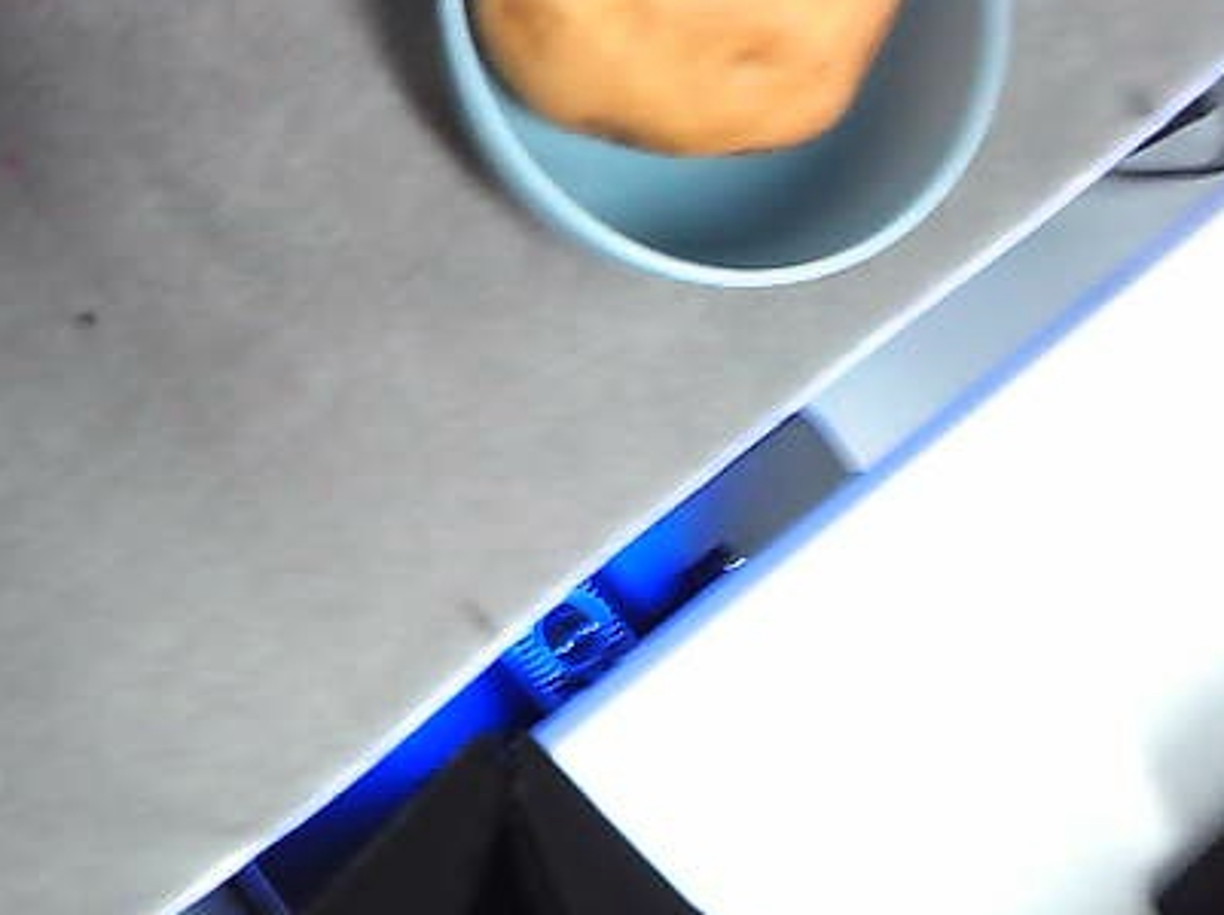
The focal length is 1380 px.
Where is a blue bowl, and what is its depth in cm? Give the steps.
Pixel: (801, 211)
Opposite edges: (444, 27), (1008, 27)
Apparent size = 1008 - 444 = 564 px
Actual size ≈ 11.8 cm
Distance from the camera = focal length * actual size / apparent size = 1380 * 11.8 / 564 = 28.9 cm
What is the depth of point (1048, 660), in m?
0.339
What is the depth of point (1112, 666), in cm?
34.3
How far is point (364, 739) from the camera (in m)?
0.306
